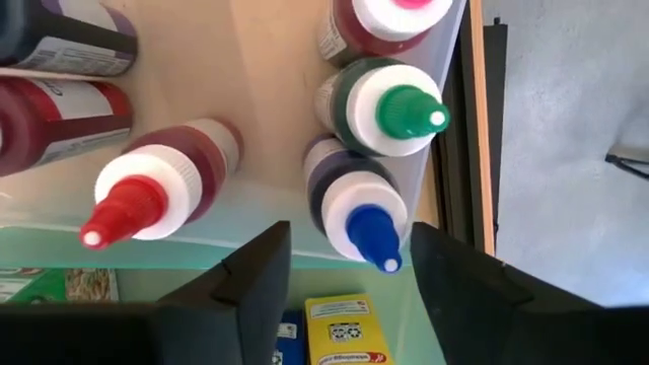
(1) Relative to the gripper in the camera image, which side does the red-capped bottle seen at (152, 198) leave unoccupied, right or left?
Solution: Right.
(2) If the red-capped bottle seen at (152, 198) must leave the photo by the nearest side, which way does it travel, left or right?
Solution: Left.
